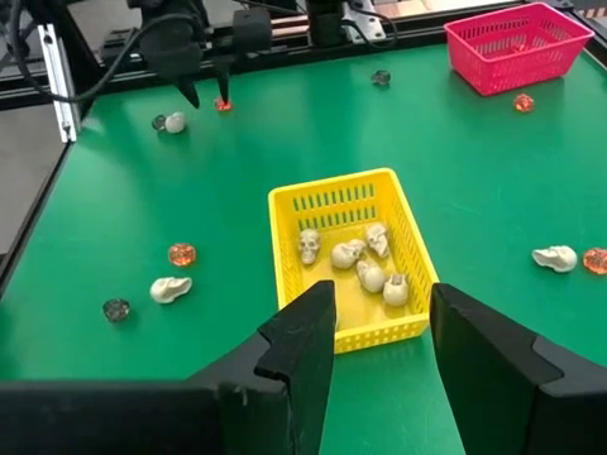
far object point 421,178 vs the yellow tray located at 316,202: Point 421,178.
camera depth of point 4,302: 41.6 cm.
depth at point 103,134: 59.1 cm.
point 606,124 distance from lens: 45.1 cm.
